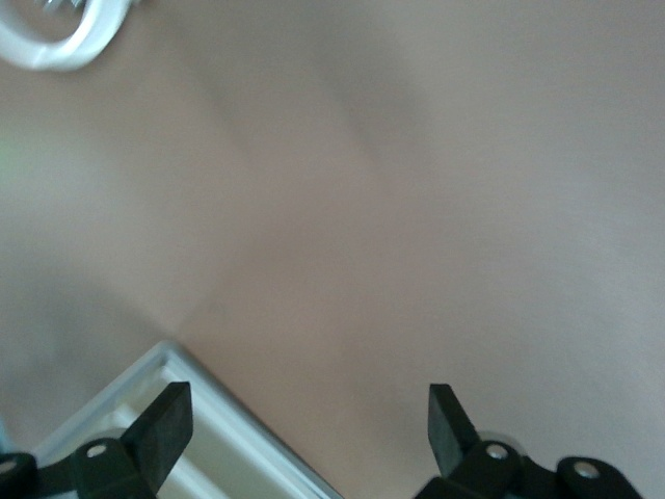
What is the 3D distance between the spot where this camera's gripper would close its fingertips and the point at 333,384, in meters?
0.23

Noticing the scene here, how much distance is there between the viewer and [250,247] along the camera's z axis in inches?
14.10

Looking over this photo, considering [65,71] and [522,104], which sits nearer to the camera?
[522,104]

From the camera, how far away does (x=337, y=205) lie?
319mm

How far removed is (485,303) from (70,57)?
380 millimetres

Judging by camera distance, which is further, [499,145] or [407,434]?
[407,434]

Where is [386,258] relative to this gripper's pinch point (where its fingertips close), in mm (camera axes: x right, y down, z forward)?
(50, -59, 159)

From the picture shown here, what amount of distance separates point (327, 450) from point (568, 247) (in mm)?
307

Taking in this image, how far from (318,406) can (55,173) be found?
0.35 m

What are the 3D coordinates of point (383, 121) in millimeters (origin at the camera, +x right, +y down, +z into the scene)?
(34, -94, 286)

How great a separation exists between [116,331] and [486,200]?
0.41 m

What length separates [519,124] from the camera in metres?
0.26

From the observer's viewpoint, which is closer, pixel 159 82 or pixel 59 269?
pixel 159 82

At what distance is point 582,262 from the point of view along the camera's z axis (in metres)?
0.28

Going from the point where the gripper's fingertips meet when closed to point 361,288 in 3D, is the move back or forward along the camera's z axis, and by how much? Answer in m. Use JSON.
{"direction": "forward", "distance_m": 0.175}

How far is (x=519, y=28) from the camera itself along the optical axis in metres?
0.24

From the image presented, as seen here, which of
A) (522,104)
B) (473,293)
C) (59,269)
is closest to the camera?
(522,104)

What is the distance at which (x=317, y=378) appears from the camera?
1.279 feet

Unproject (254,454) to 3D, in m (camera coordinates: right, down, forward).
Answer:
(-0.087, 0.215, 0.428)

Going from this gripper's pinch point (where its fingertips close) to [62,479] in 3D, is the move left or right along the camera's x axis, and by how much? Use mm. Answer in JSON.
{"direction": "left", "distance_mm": 58}

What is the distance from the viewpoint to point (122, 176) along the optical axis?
37.2 centimetres

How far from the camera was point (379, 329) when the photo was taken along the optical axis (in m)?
0.35

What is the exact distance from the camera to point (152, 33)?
31.3 cm

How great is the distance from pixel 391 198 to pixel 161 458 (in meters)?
0.23

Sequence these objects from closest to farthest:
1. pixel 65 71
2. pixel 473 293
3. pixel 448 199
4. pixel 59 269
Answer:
pixel 448 199 < pixel 473 293 < pixel 65 71 < pixel 59 269

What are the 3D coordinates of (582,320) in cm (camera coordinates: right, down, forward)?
(18.2, 4.9, 29.4)

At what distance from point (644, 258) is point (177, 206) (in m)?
0.37
